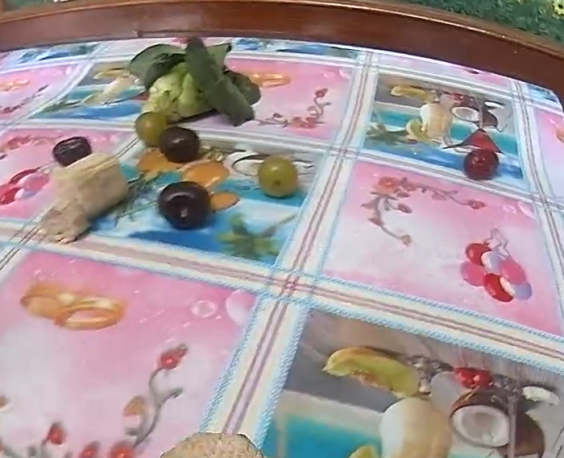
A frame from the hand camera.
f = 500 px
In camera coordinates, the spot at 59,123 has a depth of 0.384m.
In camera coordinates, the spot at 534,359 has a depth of 0.192m.
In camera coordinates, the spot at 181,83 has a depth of 0.359m.
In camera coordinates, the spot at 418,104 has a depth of 0.401m.
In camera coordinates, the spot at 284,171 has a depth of 0.275m.
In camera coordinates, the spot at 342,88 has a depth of 0.418m.
